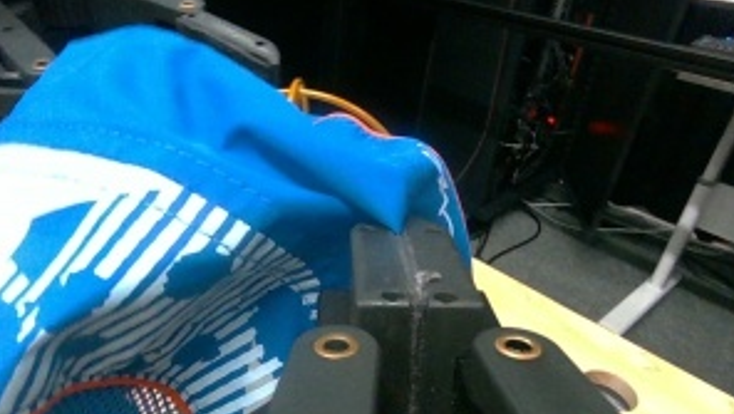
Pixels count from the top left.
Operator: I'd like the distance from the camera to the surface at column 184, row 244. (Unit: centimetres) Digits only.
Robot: 10.9
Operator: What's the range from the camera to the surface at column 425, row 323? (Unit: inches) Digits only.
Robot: 3.2
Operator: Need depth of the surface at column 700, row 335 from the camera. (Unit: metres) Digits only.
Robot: 1.548
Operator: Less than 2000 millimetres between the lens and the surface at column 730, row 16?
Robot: yes
